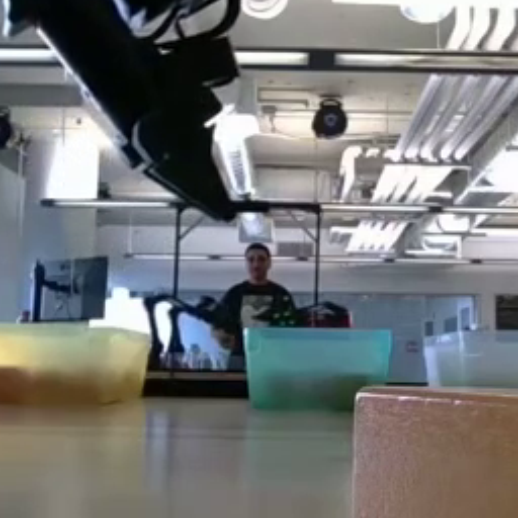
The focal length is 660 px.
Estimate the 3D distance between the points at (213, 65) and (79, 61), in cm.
9.8
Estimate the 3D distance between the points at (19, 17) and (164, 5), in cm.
11.0
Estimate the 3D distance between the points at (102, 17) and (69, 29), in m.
0.025
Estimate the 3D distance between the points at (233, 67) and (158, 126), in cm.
11.0
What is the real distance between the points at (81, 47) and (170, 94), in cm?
7.0
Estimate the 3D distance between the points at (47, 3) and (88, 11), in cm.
2.8
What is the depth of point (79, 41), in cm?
47.6
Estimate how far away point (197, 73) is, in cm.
50.5
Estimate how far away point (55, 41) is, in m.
0.483
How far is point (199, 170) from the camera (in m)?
0.513
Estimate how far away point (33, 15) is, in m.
0.473
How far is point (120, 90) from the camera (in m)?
0.489
